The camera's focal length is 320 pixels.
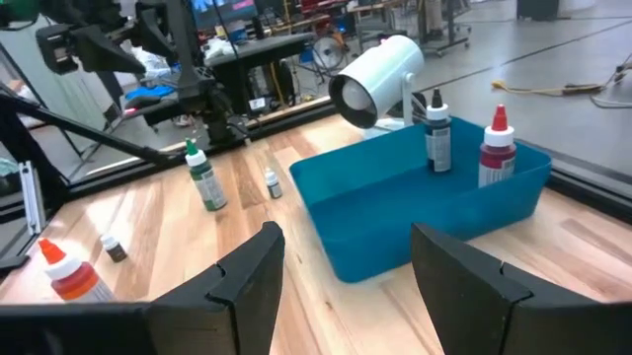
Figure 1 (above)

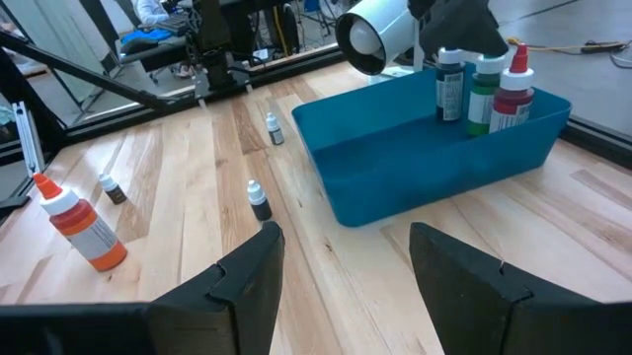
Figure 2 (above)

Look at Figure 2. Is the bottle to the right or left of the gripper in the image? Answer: Left
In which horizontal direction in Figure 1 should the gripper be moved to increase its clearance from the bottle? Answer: Left
